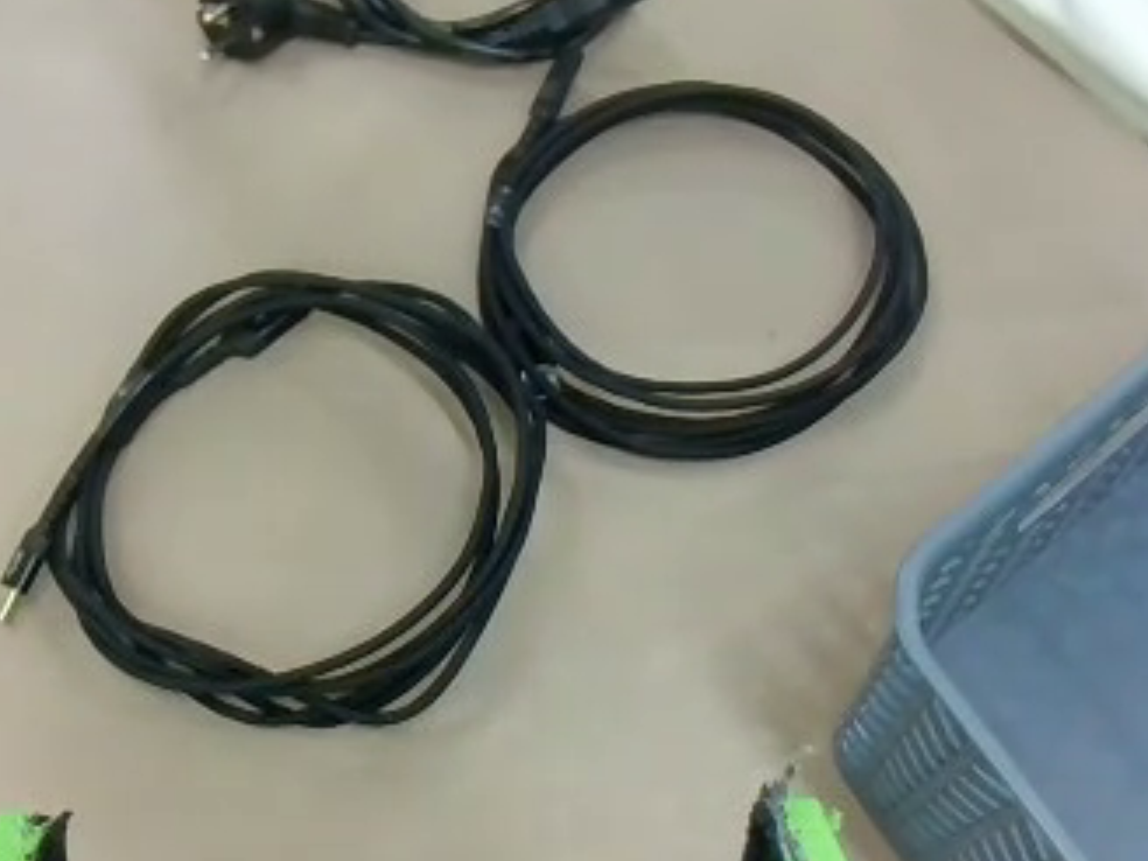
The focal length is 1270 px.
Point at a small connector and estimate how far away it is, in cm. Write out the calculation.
Location: (253, 12)
Opposite edges: (201, 24), (322, 3)
Apparent size = √((322 - 201)² + (24 - 3)²) = 123 px
Physical size ≈ 5.3 cm
Depth = focal length × physical size / apparent size = 1270 × 5.3 / 123 = 54.7 cm
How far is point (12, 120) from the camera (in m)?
0.531
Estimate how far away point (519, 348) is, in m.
0.447
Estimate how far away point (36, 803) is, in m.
0.403
